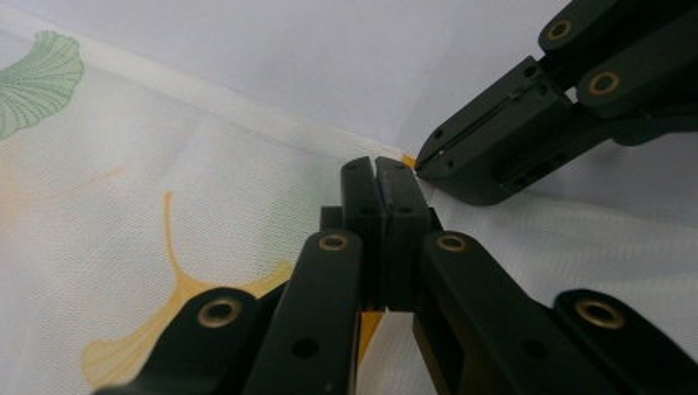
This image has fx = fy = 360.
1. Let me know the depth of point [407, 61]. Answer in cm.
13.4 centimetres
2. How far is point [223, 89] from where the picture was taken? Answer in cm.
13.1 centimetres
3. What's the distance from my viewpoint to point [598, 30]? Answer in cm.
8.3 centimetres
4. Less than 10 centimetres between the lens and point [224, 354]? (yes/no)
yes
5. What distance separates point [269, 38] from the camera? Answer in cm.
14.1 centimetres
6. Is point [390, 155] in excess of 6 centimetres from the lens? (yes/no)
yes
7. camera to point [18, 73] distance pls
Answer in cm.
13.7 centimetres
